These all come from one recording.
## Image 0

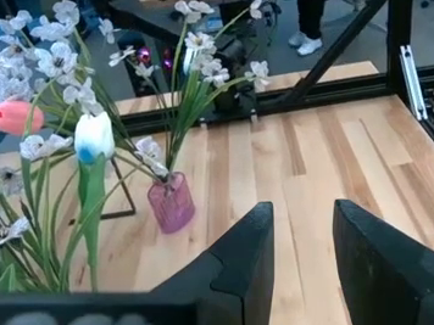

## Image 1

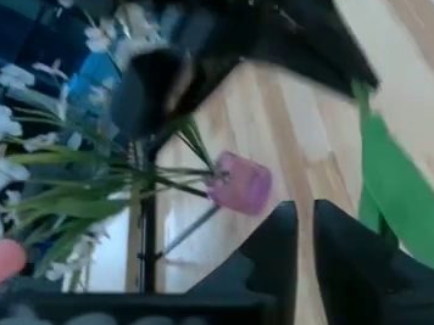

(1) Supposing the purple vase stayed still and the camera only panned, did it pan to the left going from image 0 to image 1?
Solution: yes
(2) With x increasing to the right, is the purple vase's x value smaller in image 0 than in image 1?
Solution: yes
